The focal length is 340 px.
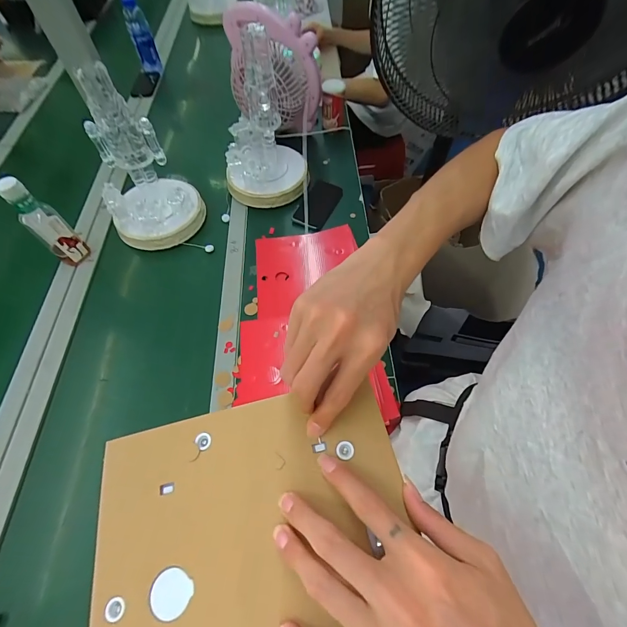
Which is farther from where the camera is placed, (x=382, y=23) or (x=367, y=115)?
(x=367, y=115)

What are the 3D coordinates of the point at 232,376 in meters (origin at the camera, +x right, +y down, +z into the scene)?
(-0.153, 0.118, 0.650)

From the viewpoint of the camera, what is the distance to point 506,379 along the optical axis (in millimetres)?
296

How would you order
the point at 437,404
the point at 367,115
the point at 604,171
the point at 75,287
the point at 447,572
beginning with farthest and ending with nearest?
the point at 367,115
the point at 75,287
the point at 437,404
the point at 604,171
the point at 447,572

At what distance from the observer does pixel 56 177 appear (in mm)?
1442

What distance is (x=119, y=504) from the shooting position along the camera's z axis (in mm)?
250

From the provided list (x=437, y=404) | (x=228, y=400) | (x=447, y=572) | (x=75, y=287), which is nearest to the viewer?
(x=447, y=572)

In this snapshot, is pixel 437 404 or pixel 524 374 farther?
pixel 437 404

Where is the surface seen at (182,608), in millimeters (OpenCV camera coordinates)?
(-83, 186, 217)

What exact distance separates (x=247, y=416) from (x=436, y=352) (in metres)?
0.92

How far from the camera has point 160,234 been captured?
2.677 feet

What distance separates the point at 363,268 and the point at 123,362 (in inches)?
24.55

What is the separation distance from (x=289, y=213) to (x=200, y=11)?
143.5cm

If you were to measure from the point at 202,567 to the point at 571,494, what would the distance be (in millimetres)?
246

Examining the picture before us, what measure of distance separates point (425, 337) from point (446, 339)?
5.8 centimetres

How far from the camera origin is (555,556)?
22.9 cm

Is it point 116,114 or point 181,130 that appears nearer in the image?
point 116,114

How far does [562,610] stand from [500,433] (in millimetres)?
113

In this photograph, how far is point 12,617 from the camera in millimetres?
480

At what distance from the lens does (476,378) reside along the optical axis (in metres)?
0.47

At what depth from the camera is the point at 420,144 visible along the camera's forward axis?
1.70 meters

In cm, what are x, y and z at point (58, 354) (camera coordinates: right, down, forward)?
(-51.6, 8.3, 69.6)

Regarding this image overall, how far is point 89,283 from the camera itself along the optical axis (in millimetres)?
794
